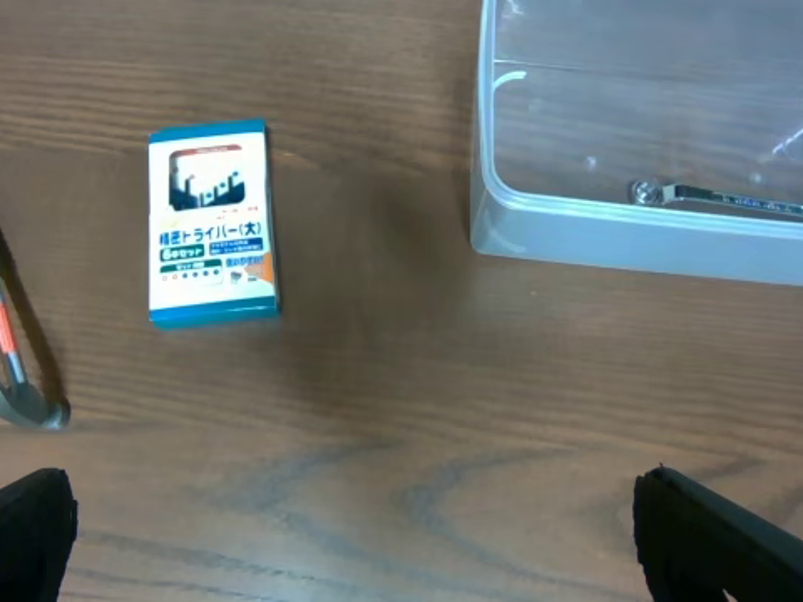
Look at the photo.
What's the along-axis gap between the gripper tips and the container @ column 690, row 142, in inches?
~13.2 in
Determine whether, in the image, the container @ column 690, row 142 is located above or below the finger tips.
above
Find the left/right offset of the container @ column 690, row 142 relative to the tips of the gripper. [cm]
23.2 cm right
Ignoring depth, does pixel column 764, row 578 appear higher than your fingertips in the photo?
no
